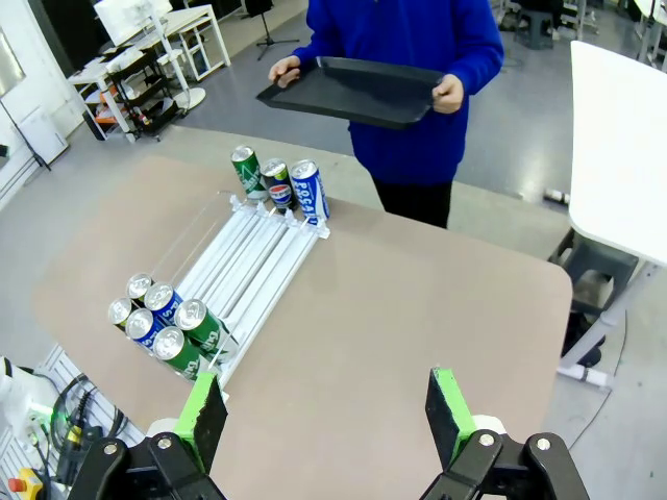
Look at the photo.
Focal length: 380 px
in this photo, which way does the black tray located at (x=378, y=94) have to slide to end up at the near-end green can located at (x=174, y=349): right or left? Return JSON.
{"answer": "left"}
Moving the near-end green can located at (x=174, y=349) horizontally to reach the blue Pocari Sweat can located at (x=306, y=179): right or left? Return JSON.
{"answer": "right"}
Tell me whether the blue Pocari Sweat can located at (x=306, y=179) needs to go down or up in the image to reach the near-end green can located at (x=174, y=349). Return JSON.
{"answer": "down"}
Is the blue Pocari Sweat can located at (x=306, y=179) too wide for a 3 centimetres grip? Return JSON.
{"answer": true}
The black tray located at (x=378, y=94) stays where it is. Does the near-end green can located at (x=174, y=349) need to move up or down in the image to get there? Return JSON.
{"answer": "up"}
